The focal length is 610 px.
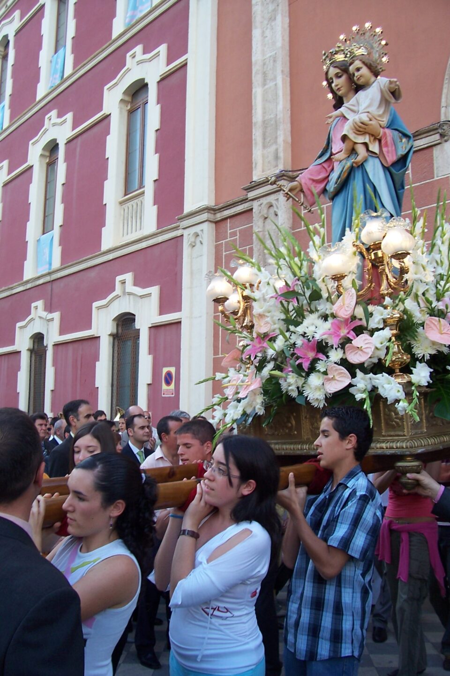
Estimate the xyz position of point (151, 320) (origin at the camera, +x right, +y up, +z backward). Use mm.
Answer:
(-1236, 296, -10258)

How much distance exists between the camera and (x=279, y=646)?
13.8 ft

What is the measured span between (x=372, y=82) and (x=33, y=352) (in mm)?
12021

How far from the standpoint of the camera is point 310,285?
9.63 feet

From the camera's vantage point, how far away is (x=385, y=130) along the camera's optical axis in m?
3.61

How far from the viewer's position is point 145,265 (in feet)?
34.9

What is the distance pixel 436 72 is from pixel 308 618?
6.20 m

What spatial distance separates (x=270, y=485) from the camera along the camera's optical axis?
222 centimetres

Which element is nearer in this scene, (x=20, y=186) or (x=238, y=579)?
(x=238, y=579)

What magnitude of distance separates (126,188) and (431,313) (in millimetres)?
9739

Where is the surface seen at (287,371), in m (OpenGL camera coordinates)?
(0.29, -0.16, -2.88)

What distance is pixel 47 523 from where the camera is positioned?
1.86 meters

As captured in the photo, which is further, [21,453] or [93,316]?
[93,316]

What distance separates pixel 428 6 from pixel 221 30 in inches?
154

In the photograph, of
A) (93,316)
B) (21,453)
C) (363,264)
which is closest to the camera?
(21,453)

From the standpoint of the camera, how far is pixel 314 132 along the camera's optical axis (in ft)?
26.5

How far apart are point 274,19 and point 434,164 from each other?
143 inches

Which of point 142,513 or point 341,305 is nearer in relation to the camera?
point 142,513

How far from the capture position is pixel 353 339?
8.93 ft

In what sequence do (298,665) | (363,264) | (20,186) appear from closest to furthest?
(298,665), (363,264), (20,186)

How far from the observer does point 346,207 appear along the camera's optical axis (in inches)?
145

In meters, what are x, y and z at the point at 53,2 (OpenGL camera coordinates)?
(-4.14, 8.08, -14.66)

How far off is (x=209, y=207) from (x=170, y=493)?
24.7ft
